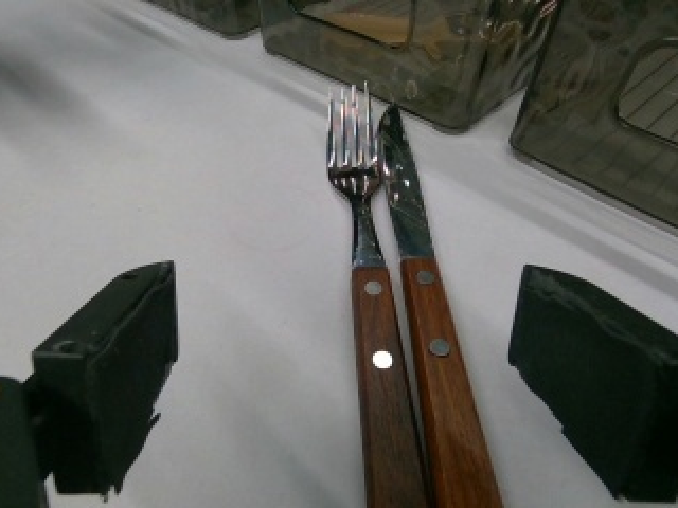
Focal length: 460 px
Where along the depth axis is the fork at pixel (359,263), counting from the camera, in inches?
6.5

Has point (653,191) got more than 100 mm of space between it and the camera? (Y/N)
Y.

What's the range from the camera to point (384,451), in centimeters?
11.9

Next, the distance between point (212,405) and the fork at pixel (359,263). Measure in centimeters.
6.8

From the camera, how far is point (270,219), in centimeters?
18.9

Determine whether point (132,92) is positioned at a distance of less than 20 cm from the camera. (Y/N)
N.

